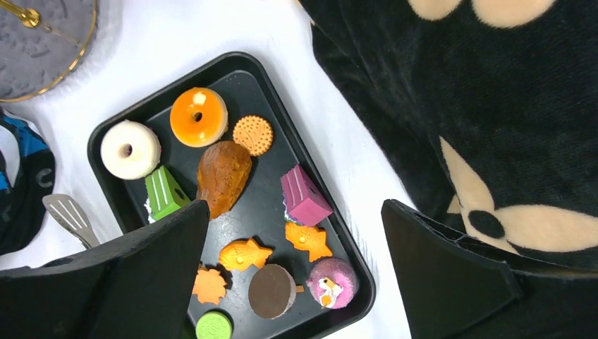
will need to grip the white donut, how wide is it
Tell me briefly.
About 71 mm.
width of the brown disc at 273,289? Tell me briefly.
57 mm wide.
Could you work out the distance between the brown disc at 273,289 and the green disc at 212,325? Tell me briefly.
Somewhere around 99 mm.
